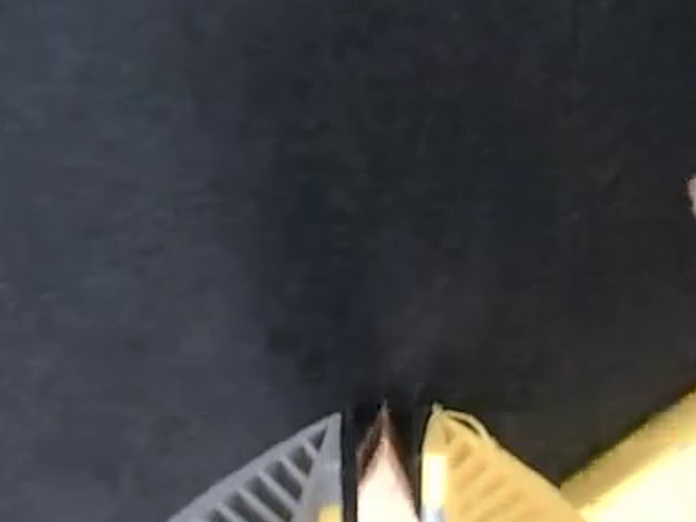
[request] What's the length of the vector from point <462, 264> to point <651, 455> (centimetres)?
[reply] 4 cm
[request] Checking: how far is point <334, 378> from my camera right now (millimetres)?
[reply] 109 mm
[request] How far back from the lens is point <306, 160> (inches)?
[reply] 4 in
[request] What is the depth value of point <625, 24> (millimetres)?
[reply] 87 mm
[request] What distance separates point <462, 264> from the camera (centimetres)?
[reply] 10 cm
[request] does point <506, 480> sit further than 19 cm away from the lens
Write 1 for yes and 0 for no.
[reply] 0
